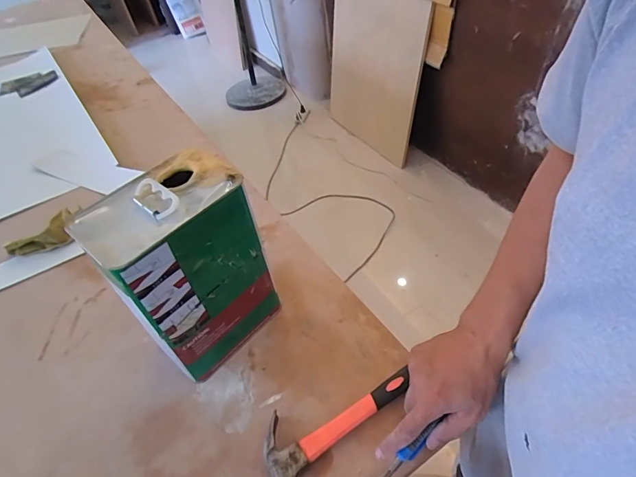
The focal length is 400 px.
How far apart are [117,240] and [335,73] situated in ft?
6.491

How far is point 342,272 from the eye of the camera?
1.571 meters

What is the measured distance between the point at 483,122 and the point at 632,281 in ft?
4.864

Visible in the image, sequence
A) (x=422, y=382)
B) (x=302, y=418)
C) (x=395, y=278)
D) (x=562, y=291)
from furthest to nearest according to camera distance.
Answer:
(x=395, y=278), (x=302, y=418), (x=422, y=382), (x=562, y=291)

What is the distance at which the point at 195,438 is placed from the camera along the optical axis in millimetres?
461

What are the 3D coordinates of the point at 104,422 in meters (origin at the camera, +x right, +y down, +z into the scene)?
(-0.260, 0.224, 0.490)

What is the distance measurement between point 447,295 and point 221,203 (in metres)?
1.243

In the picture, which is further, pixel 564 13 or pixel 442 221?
pixel 442 221

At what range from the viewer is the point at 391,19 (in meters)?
1.706

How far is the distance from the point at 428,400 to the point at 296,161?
5.773 ft

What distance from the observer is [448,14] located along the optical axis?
1424 mm

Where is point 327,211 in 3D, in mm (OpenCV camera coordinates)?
(43, -120, 1786)

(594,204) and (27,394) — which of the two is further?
(27,394)

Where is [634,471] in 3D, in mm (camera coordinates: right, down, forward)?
(153, 112, 194)

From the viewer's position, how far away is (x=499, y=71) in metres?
1.368

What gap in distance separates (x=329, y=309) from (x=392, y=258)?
1.079 meters

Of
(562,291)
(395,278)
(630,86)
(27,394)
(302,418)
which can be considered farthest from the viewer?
(395,278)

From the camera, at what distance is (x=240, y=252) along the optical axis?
457mm

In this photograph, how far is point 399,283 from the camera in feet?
4.958

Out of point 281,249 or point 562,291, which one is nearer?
point 562,291

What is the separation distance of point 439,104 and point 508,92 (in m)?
0.346

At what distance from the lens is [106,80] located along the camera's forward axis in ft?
3.738

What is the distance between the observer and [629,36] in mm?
210
